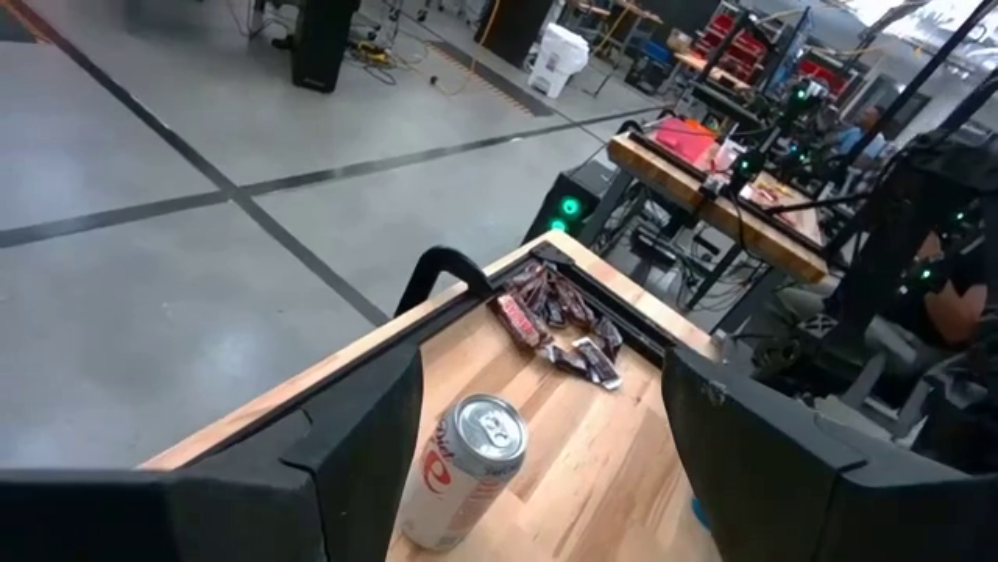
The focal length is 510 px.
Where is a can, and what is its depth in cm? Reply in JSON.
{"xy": [465, 467], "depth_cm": 32.8}
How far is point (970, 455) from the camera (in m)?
0.42
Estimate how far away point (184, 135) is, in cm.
220.2
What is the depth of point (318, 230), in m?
2.09
